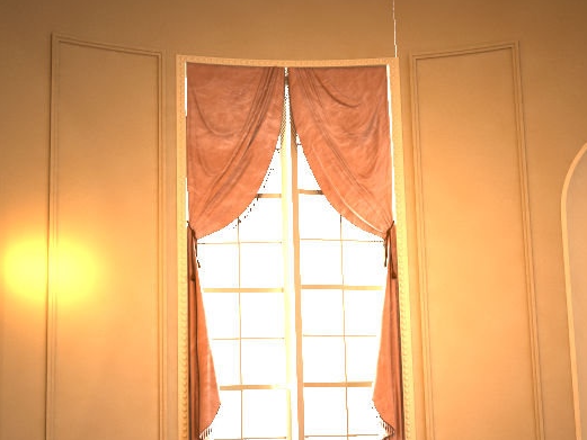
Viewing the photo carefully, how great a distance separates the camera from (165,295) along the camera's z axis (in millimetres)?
6028

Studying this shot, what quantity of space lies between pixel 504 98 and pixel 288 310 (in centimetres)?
190

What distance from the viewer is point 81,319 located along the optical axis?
583 cm

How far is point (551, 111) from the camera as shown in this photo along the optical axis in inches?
243

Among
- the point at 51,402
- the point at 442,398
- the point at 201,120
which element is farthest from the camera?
the point at 201,120

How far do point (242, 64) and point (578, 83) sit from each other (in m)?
2.11

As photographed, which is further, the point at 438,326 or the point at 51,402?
the point at 438,326

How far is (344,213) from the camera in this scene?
6359mm

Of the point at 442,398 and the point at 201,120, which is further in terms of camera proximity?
the point at 201,120

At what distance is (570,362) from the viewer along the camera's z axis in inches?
228

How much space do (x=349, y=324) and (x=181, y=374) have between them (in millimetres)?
1122

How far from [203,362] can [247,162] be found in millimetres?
1319

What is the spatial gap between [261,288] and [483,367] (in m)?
1.49

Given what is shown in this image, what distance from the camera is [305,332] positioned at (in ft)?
20.5

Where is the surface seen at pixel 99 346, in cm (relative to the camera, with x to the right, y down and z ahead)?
(-113, 74, 584)

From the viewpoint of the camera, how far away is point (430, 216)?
246 inches

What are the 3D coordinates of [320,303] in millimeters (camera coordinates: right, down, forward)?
(172, 530, 6315)

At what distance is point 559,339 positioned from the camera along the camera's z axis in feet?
19.2

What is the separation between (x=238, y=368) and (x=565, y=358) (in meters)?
2.01

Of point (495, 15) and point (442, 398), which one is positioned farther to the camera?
point (495, 15)

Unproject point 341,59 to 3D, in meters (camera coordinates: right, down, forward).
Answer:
(0.32, -1.04, 6.58)

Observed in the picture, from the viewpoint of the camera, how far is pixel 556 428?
574 cm

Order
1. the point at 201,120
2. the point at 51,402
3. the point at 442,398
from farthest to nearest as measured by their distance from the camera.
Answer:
the point at 201,120 → the point at 442,398 → the point at 51,402
